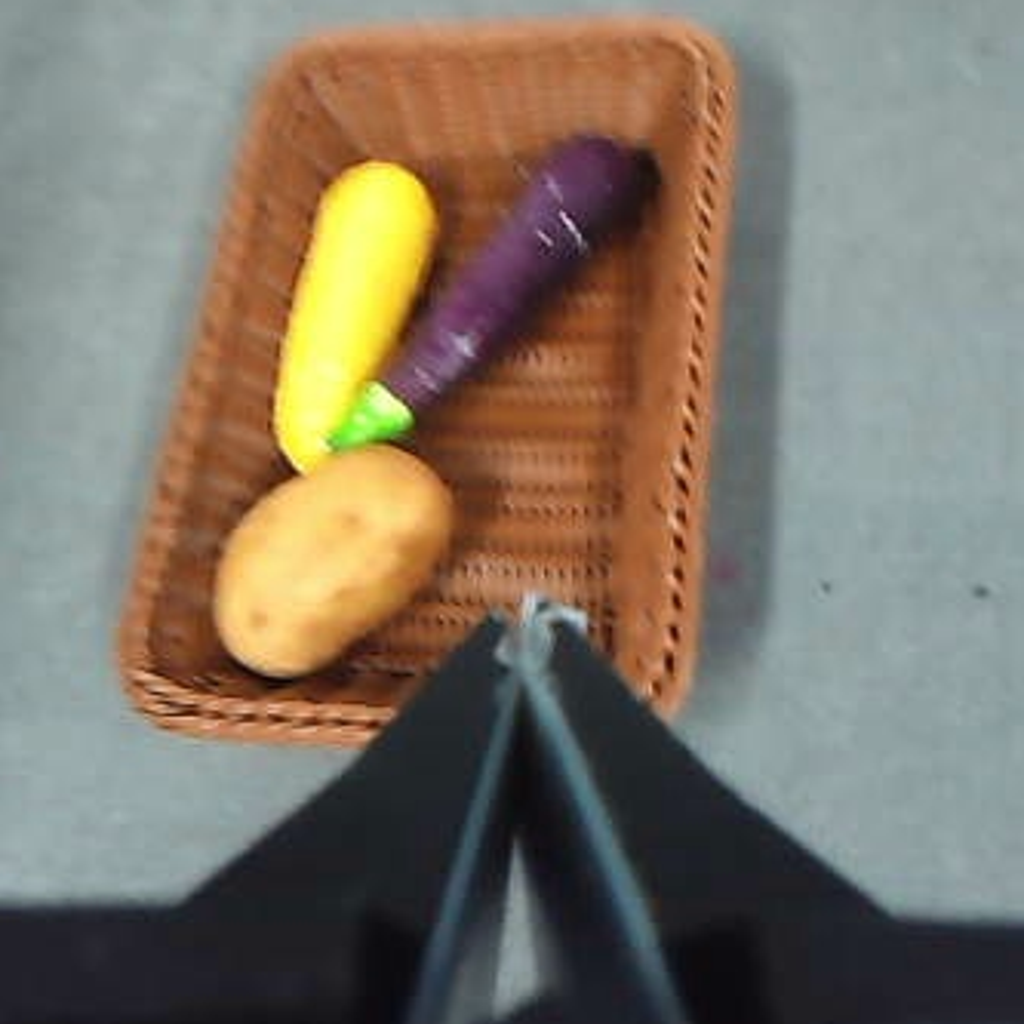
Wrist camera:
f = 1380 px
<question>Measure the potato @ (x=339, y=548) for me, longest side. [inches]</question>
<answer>~3.5 inches</answer>
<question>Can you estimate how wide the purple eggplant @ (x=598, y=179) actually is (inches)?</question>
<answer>~1.2 inches</answer>
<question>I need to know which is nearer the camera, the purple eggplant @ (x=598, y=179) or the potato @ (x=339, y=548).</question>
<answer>the potato</answer>
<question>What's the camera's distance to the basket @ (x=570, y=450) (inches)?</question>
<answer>~20.7 inches</answer>
